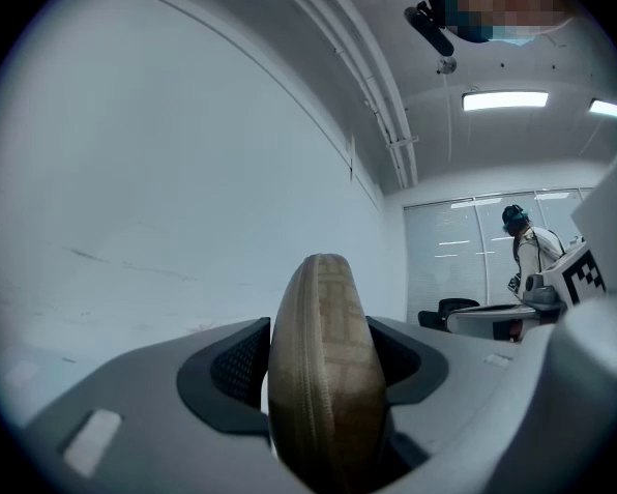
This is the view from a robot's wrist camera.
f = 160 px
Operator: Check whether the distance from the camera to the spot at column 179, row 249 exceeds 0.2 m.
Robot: Yes.
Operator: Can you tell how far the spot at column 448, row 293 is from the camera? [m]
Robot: 1.509 m.
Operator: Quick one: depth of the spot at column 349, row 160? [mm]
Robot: 1266 mm.
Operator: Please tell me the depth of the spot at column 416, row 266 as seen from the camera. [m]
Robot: 1.824 m.
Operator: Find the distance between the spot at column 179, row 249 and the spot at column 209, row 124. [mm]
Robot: 416 mm.
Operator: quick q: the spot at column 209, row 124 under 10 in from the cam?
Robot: No.
